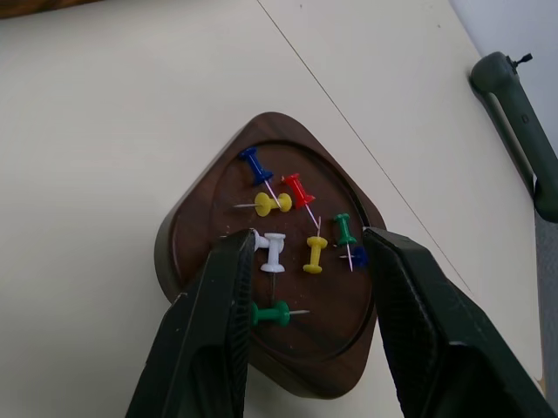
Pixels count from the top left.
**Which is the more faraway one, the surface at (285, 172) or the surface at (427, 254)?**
surface at (285, 172)

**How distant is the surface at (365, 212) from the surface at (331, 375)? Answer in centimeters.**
8.2

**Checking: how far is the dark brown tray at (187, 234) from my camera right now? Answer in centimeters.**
10.8

